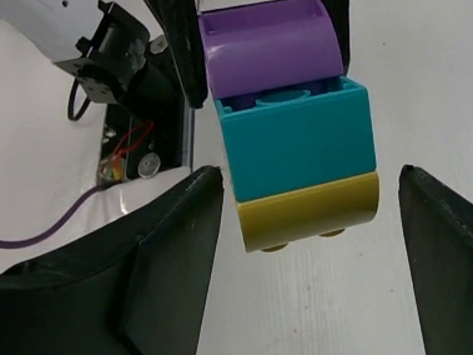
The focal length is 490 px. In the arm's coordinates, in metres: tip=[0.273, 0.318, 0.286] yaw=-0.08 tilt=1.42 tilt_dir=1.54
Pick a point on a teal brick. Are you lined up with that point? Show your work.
Teal brick: pixel (301, 139)
Spot straight below the gripper: (309, 175)
Gap right in the picture ≈ 0.014 m
Gap up in the picture ≈ -0.013 m (as if seen from straight overhead; perspective puts the point's pixel above the landing spot)
Picture right, in the arm's axes = (cos(yaw), sin(yaw)) = (cos(-0.08), sin(-0.08)) = (0.997, -0.080)
Picture up, in the arm's axes = (-sin(yaw), cos(yaw)) = (0.080, 0.997)
Move = gap right × picture right + gap up × picture up = 0.014 × (0.997, -0.080) + (-0.013) × (0.080, 0.997) = (0.013, -0.014) m
Target = tip + move = (0.273, 0.318) + (0.013, -0.014) = (0.286, 0.304) m
Length of the move = √(0.013² + (-0.014)²) = 0.019 m
Lined up (within 0.02 m)? 0.019 < 0.02, so yes
